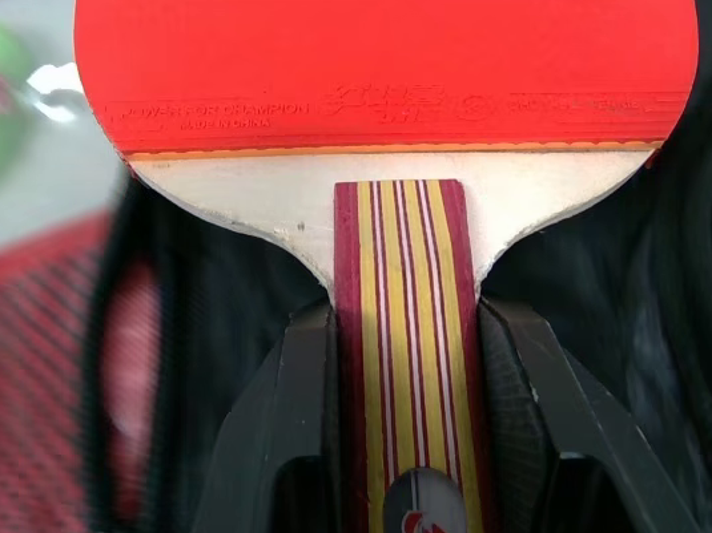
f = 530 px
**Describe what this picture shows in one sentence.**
A table tennis paddle with red rubber and a striped handle sits between two dark gripper fingers, with dark material and a red mesh-like area behind it.

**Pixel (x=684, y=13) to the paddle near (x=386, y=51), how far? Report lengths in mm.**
66

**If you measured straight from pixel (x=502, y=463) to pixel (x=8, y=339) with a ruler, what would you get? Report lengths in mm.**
131

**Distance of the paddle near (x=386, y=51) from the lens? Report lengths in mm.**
107

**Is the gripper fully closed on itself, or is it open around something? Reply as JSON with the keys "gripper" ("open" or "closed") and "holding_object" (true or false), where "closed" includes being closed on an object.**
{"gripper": "closed", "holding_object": true}

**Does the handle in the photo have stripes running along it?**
Yes, it has stripes.

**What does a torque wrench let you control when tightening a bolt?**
It lets you control how much turning force is applied to the bolt.

